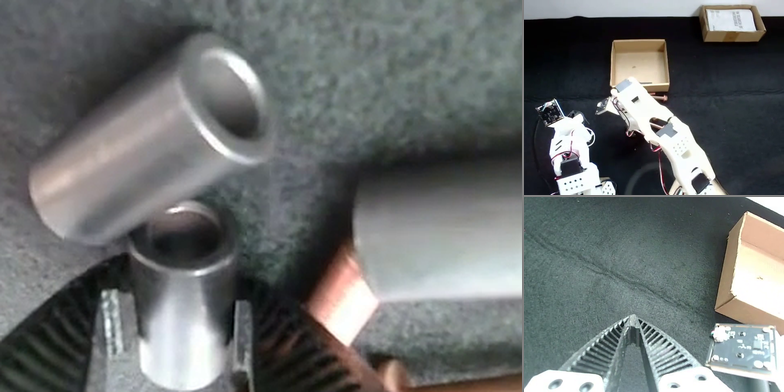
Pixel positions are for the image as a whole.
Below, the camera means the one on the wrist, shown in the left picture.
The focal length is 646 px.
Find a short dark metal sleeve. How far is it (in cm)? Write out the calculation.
Position in the image: (182, 271)
Edge pixels: (134, 296), (235, 296)
Size in pixels = 235 − 134 = 101 px
Actual size ≈ 1.8 cm
Depth = focal length × actual size / size in pixels = 646 × 1.8 / 101 = 11.5 cm
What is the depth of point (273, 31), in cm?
9.2
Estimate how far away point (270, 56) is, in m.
0.095
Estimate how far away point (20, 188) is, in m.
0.136
